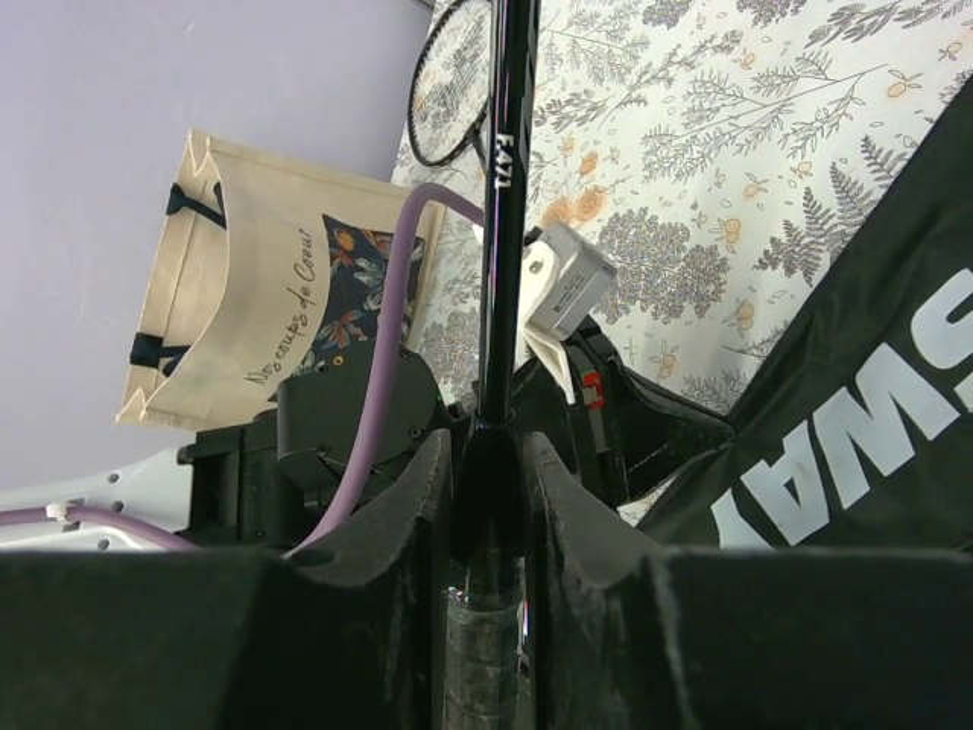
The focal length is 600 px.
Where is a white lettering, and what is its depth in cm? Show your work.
Position in the image: (887, 380)
Endpoints: (830, 469), (921, 378)
Size in the image = √((921 - 830)² + (469 - 378)²) = 129 px
Real size ≈ 6.2 cm
Distance = focal length · real size / size in the image = 600 · 6.2 / 129 = 28.8 cm
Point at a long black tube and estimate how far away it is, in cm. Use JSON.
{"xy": [511, 206], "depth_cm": 10.7}
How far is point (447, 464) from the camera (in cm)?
12.1
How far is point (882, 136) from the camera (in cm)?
32.0
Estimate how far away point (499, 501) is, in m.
0.128
